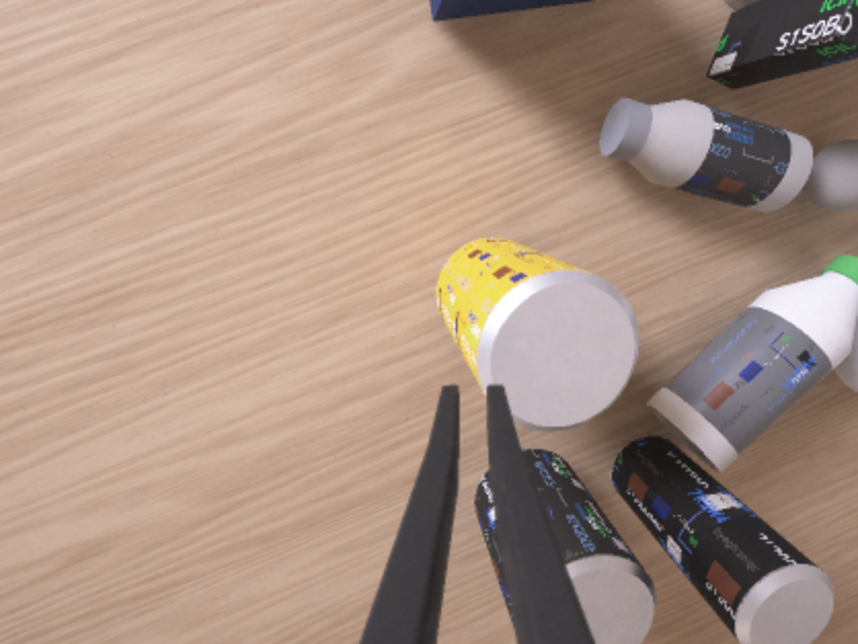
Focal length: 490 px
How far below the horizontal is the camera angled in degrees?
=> around 73°
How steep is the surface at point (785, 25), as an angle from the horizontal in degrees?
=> around 90°
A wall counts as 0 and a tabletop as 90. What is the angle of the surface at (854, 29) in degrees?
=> around 89°
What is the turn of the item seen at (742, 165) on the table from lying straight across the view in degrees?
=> around 12°
